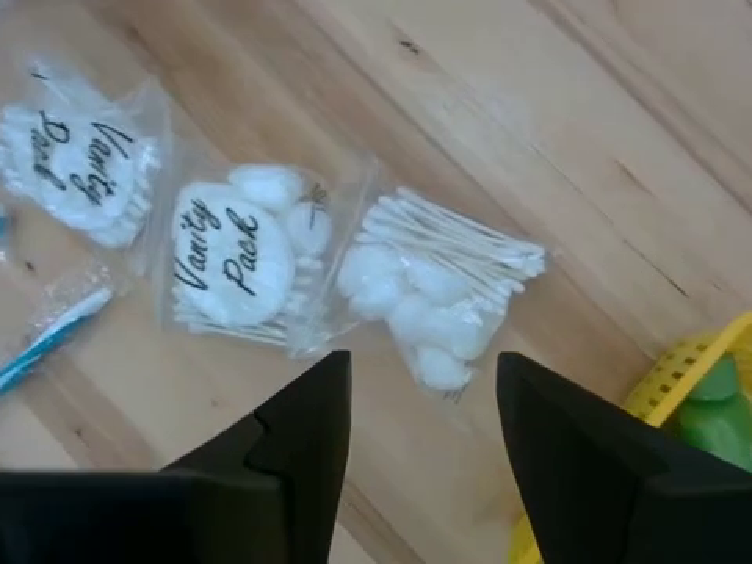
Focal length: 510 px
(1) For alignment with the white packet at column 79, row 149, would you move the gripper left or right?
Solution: left
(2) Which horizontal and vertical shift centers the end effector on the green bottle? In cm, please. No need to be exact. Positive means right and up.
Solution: 12, -7
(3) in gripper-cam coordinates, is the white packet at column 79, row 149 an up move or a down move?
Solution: up
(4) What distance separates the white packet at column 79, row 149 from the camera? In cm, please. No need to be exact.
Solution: 24
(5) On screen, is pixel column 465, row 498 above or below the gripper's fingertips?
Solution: below
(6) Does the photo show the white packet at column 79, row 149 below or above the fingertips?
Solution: above
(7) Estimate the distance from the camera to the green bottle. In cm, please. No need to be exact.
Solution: 20
